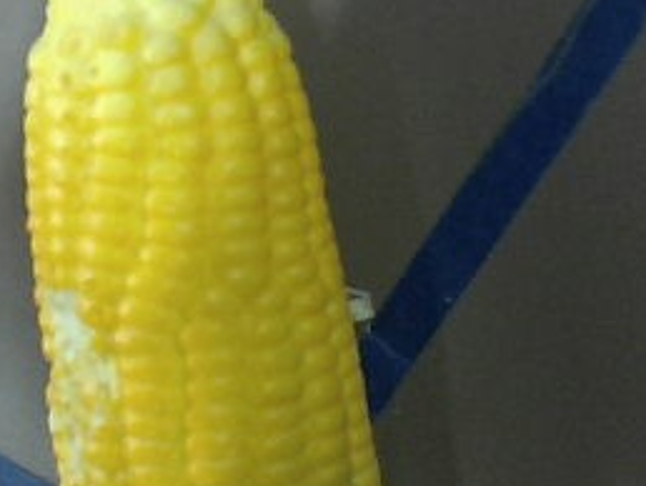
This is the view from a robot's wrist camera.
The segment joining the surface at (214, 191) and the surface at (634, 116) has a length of 8 cm.
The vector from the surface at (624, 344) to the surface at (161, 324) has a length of 9 cm.
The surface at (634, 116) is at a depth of 20 cm.
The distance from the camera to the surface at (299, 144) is 17 cm.
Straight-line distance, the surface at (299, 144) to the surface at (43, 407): 8 cm.
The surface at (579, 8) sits 19 cm from the camera.
